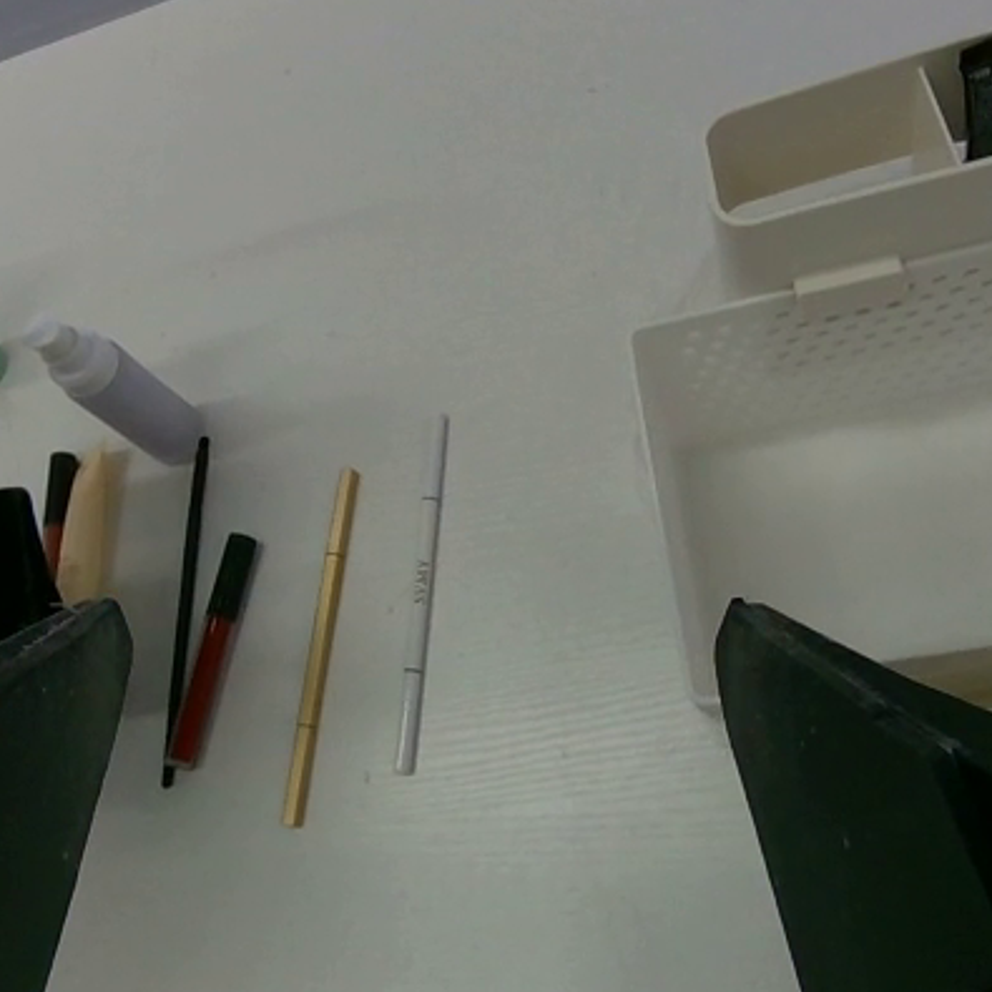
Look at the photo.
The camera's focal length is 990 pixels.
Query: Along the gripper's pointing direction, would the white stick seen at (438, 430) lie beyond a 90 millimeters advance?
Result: yes
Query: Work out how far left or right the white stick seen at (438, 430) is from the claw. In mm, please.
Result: right: 8
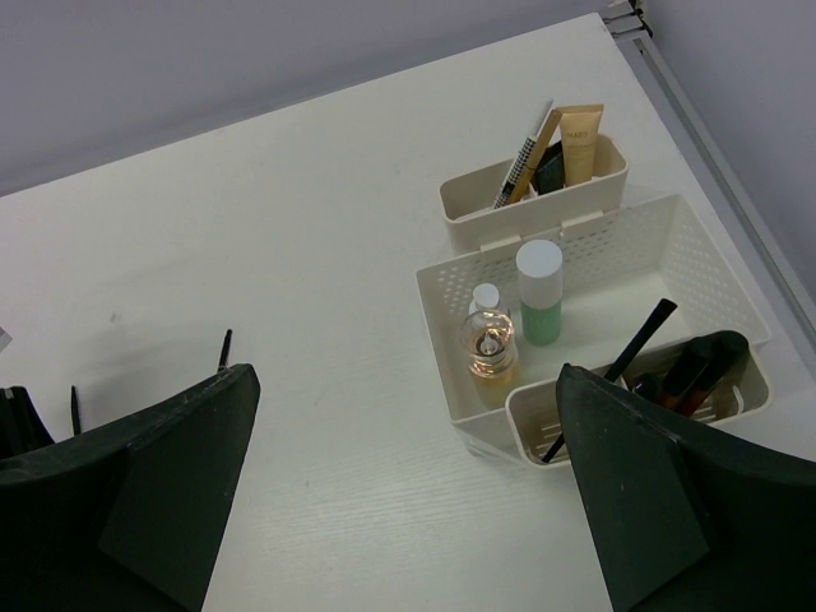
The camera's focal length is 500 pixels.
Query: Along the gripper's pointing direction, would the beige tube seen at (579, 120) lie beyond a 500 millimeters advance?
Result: no
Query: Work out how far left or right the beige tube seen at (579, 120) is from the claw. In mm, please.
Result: right: 113
